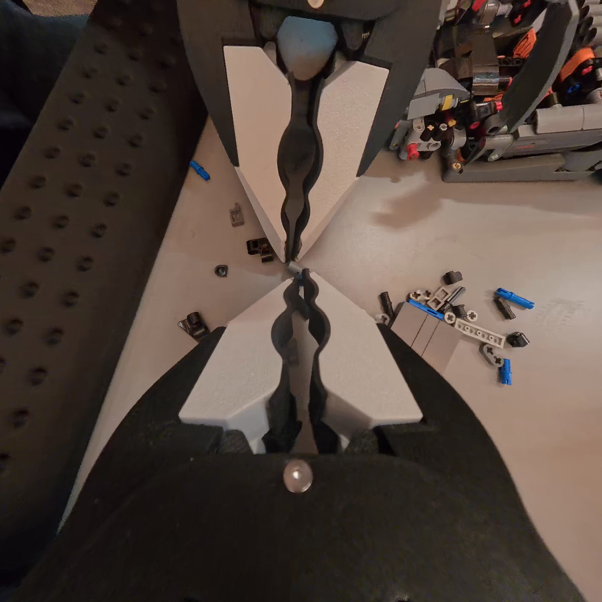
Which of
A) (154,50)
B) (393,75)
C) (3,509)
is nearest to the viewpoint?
(393,75)

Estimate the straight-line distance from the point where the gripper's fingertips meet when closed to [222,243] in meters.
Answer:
0.064

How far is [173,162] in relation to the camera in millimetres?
173

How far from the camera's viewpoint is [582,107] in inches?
5.61

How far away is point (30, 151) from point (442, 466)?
264 millimetres

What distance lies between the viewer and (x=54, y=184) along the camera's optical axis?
15.7 cm

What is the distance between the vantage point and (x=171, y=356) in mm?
159

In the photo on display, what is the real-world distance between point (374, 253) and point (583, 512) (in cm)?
19.5

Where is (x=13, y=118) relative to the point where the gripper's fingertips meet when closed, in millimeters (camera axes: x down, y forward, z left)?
(-197, 140, 333)

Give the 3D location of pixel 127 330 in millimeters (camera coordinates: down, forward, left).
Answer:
(18, 160, 110)

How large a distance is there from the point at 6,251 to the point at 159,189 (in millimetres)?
93

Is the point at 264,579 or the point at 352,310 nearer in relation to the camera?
the point at 264,579

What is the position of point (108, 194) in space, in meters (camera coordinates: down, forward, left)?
(-0.067, 0.157, 0.120)

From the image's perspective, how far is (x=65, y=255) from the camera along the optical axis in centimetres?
14.9

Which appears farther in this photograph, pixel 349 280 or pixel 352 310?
pixel 349 280

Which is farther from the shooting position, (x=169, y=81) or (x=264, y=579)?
(x=169, y=81)

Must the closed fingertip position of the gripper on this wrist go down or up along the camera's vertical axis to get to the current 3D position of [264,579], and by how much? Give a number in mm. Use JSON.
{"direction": "down", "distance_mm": 57}

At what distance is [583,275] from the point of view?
0.176m

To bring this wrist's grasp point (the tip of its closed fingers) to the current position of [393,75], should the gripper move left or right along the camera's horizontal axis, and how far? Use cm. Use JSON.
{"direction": "right", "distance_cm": 3.6}

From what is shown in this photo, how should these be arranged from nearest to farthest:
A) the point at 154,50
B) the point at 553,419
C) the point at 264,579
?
1. the point at 264,579
2. the point at 553,419
3. the point at 154,50

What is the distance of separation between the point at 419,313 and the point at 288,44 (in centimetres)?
14.9

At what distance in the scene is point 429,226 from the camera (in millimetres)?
181

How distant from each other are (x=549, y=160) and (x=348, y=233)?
141 mm

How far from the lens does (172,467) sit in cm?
5.4

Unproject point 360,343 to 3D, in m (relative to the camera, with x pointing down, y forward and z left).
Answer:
(0.015, 0.087, -0.020)

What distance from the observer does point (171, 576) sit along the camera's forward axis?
38 millimetres

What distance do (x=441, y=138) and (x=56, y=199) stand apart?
24.8 cm
